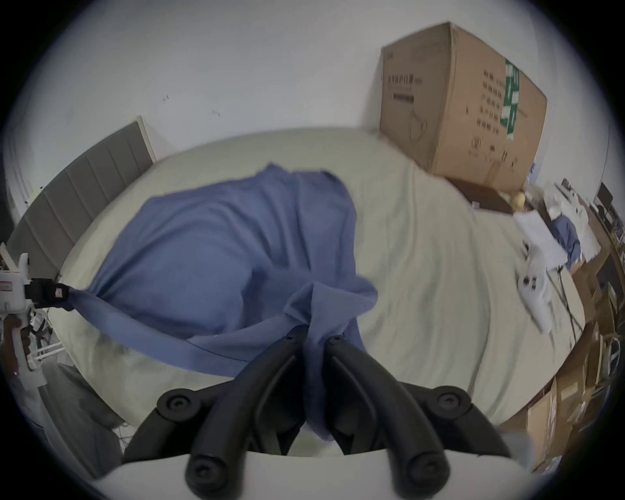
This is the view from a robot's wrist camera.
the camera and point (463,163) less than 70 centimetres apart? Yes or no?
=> yes
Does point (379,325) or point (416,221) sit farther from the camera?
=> point (416,221)
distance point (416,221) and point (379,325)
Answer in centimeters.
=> 21.6 centimetres
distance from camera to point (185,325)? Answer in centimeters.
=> 19.3 centimetres
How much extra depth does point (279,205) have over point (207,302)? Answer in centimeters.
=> 10.1 centimetres
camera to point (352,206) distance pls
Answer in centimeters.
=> 32.3 centimetres
